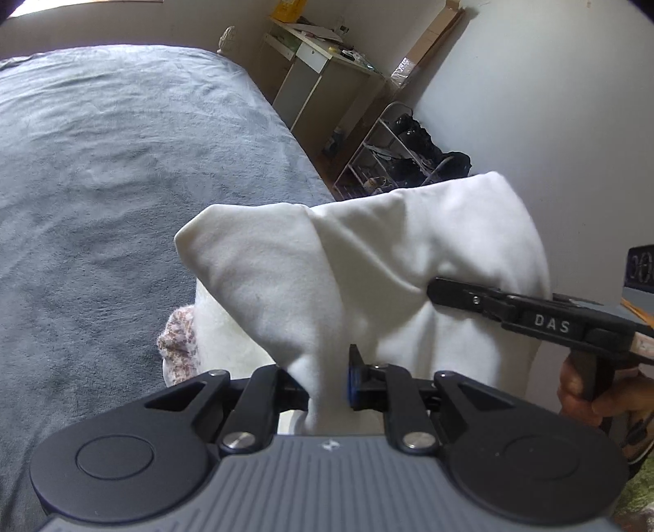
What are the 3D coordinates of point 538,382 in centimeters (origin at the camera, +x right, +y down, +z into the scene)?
(103.4, 50.3, 119.1)

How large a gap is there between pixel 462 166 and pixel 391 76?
636 millimetres

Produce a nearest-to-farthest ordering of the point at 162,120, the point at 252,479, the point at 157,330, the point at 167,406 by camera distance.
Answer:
1. the point at 252,479
2. the point at 167,406
3. the point at 157,330
4. the point at 162,120

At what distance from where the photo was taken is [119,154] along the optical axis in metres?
0.48

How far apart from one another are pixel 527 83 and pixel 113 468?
5.096 feet

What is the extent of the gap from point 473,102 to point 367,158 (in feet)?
2.16

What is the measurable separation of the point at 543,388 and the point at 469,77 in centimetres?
154.3

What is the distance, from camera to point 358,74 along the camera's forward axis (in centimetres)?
128.3

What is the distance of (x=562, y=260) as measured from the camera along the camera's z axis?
104.8 centimetres

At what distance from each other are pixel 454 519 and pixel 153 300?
445 mm

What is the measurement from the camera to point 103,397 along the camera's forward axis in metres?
0.28

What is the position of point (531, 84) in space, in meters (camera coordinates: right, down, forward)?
(0.885, -0.848, 0.907)

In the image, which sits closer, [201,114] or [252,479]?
[252,479]

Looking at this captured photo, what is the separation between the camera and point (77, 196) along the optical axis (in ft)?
1.29

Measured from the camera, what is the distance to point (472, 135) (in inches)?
47.73

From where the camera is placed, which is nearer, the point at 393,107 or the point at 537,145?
the point at 537,145

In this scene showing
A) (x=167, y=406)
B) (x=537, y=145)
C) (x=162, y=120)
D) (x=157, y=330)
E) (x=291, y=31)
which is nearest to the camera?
(x=167, y=406)

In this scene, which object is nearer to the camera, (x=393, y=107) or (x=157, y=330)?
(x=157, y=330)

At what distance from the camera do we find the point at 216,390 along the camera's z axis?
84 millimetres

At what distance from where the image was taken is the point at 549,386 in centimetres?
114.2

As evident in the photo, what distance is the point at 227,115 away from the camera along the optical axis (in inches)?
29.19

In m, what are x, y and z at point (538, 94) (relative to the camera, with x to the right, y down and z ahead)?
(0.905, -0.796, 0.904)

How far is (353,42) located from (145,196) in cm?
172.0
